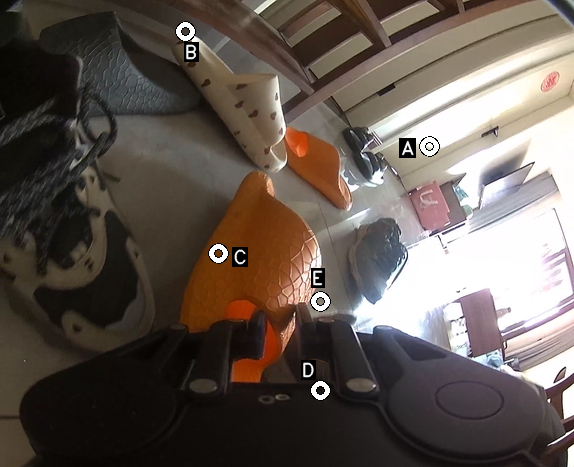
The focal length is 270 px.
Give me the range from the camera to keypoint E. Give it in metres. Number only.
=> 0.354
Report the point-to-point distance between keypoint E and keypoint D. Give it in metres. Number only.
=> 0.298
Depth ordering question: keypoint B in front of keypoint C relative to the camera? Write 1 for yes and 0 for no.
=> 0
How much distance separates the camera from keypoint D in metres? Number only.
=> 0.061
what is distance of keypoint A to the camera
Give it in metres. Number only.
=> 1.589
